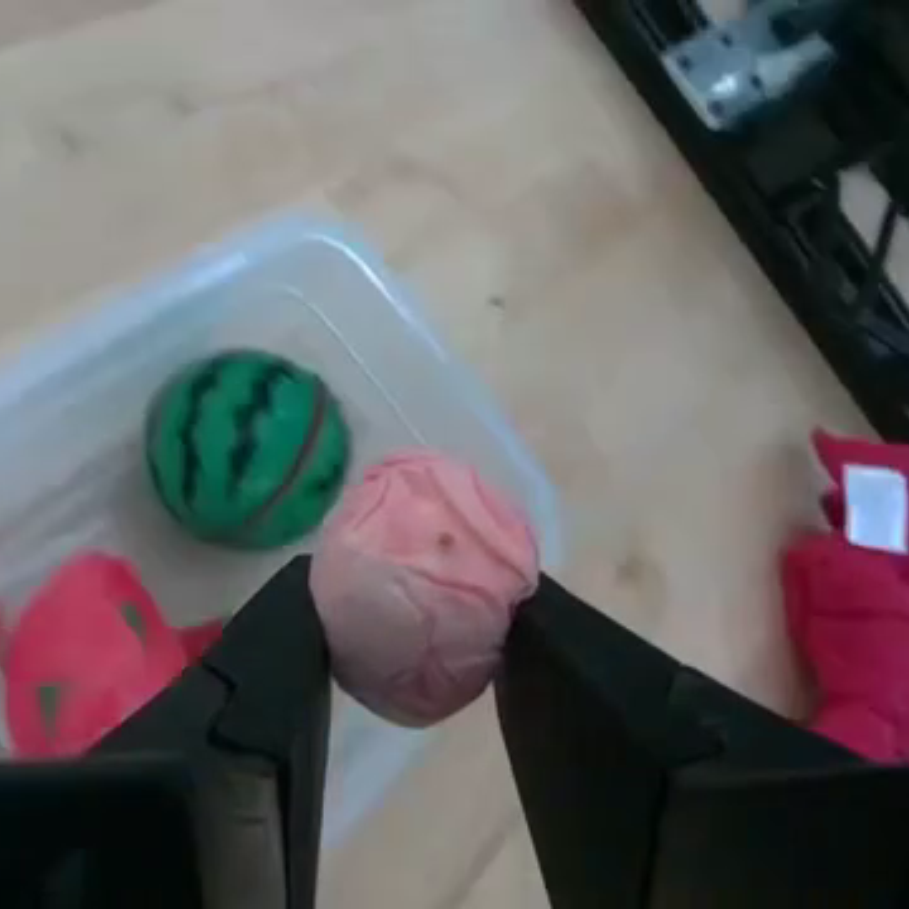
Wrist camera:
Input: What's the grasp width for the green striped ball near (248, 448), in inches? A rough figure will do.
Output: The green striped ball near (248, 448): about 2 inches.
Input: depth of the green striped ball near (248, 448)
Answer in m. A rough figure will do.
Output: Around 0.22 meters.
